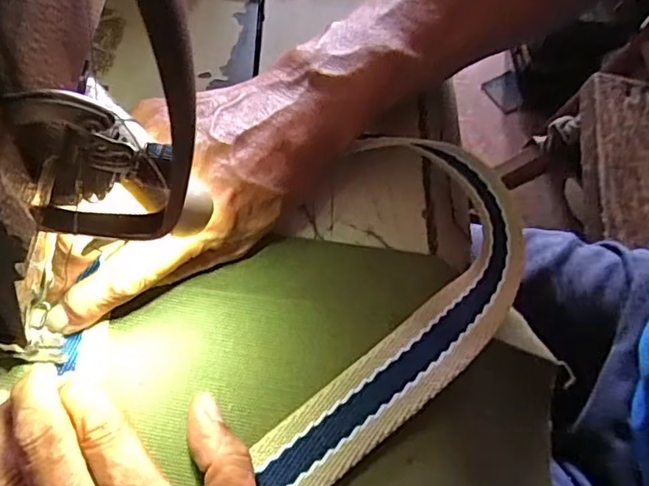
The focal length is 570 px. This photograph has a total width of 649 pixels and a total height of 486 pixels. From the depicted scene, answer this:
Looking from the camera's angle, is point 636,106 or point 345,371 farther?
point 636,106

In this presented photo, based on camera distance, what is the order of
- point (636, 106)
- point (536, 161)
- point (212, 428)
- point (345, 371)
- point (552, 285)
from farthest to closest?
point (536, 161) → point (636, 106) → point (552, 285) → point (345, 371) → point (212, 428)

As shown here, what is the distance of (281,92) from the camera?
25.3 centimetres

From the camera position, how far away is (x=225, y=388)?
0.826 ft

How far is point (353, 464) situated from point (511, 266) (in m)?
0.120

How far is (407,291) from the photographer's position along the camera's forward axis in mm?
288

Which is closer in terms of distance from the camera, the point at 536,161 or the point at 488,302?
the point at 488,302

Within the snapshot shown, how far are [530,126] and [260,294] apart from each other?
3.773 ft

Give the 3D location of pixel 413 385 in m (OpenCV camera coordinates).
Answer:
(0.033, 0.057, 0.259)

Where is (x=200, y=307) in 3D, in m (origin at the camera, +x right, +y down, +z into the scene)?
(-0.058, 0.029, 0.261)

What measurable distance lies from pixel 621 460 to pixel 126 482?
34.6 cm

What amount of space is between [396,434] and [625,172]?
0.595 metres

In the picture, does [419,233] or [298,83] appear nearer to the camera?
[298,83]

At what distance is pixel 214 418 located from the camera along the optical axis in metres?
0.232

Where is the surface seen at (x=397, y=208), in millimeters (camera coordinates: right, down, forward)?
(34, -19, 304)

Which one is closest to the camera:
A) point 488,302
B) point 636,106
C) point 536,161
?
point 488,302

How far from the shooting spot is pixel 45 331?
0.237m

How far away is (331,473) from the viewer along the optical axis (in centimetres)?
24.4

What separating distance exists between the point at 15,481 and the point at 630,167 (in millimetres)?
734

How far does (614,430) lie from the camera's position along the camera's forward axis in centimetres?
43.6

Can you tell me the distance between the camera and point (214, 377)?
25.2 centimetres

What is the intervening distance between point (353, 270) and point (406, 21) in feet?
0.404

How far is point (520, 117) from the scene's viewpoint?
4.185 feet
